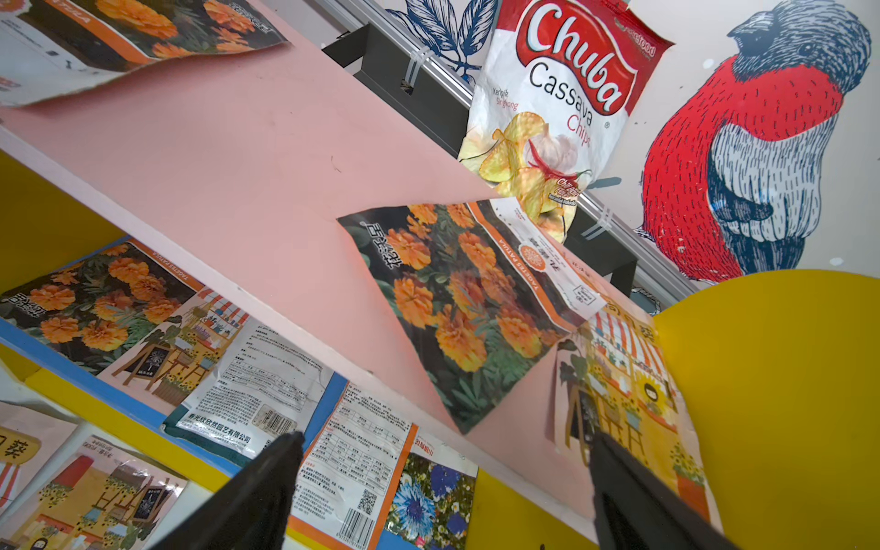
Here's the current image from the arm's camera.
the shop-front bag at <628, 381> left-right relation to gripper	right
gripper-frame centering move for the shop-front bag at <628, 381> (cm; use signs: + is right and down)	[11.9, 6.0]
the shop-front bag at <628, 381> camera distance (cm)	19.9
